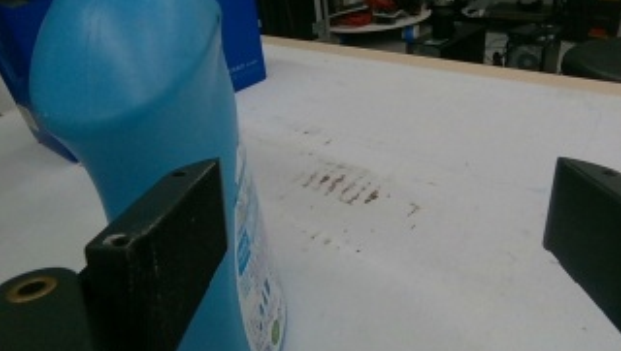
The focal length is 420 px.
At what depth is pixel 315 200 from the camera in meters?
0.313

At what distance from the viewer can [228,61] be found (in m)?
0.499

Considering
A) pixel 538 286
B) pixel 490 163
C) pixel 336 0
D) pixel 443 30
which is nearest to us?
pixel 538 286

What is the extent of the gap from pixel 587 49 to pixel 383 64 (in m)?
0.673

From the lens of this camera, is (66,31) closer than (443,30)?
Yes

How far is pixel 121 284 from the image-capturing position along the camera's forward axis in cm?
6.7

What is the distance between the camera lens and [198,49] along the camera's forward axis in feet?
0.425

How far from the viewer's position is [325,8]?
8.344ft

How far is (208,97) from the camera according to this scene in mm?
135

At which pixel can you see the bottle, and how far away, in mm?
(144, 121), 121 mm

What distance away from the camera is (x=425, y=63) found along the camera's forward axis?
1.888 ft

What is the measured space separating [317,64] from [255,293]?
44.8 cm

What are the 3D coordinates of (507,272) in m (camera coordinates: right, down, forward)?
(0.111, 0.055, 0.230)

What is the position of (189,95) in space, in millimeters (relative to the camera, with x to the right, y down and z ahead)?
(-36, -24, 128)

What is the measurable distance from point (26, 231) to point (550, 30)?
1821 mm

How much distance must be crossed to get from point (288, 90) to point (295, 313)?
1.083 ft

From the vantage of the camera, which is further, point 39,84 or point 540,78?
point 540,78

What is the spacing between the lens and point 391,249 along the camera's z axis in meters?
0.260
